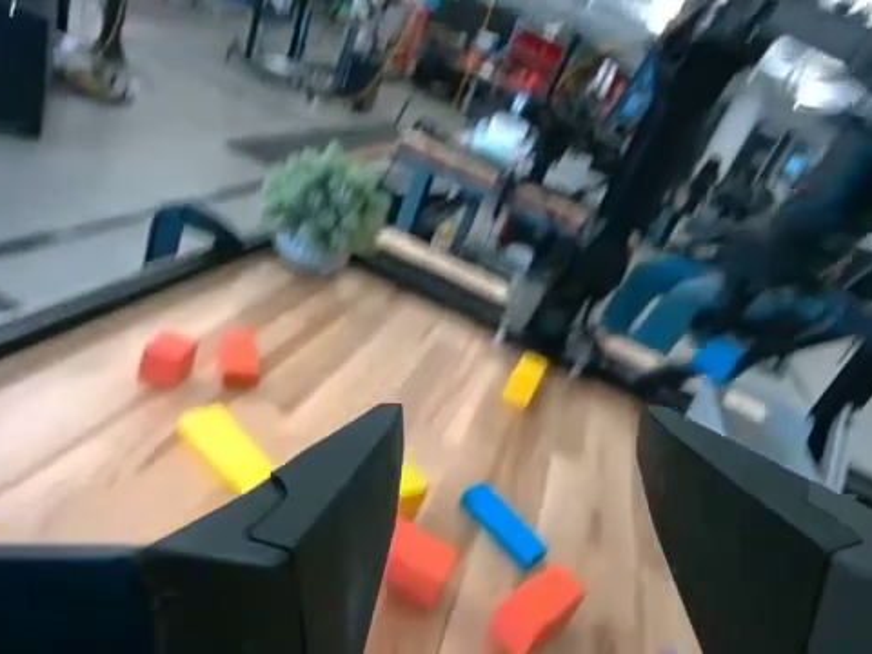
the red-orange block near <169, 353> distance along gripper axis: 0.322 metres
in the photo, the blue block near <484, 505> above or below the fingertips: Below
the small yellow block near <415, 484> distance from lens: 0.433 metres
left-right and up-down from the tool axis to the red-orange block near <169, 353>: 0.249 metres to the left, 0.114 metres down
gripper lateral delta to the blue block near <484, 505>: 0.006 metres to the left
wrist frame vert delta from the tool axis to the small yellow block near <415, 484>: 0.197 metres down
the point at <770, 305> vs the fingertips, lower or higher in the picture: Higher
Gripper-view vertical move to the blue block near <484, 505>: Down
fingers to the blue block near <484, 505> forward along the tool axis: 0.295 metres
